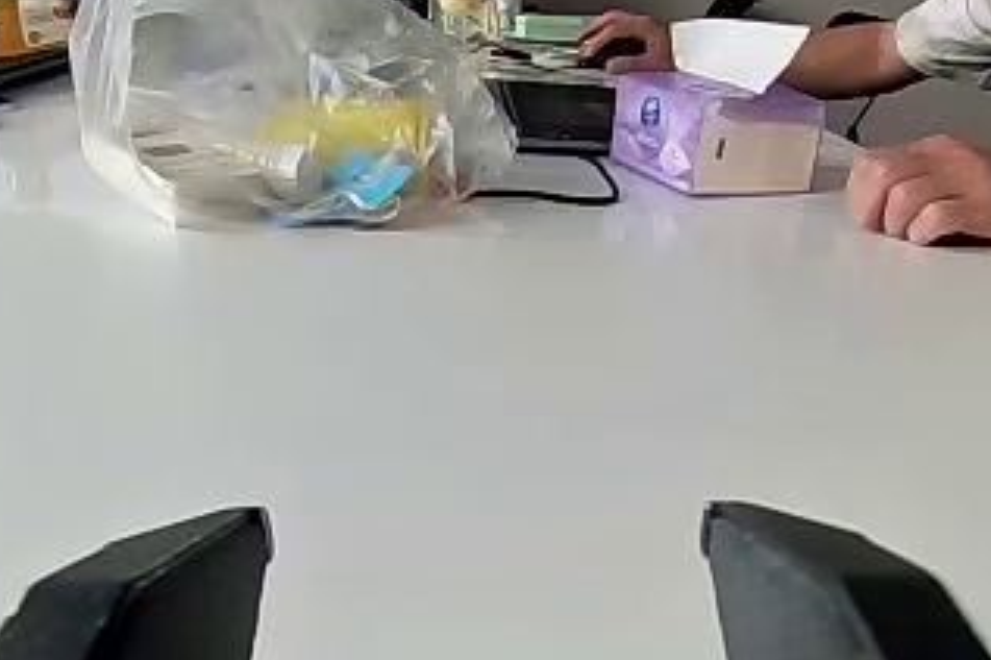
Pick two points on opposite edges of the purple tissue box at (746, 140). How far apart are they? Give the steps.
Real size ≈ 14.6 cm
Edge pixels: (616, 125), (818, 149)
Size in the image = √((818 - 616)² + (149 - 125)²) = 203 px
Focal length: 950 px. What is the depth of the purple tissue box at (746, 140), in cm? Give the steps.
Distance from the camera = focal length · real size / size in the image = 950 · 14.6 / 203 = 68.3 cm
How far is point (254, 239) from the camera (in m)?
0.482
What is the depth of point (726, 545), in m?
0.096
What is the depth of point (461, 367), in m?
0.358
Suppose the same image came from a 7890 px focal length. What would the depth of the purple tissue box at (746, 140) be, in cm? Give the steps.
Distance from the camera = focal length · real size / size in the image = 7890 · 14.6 / 203 = 567.5 cm
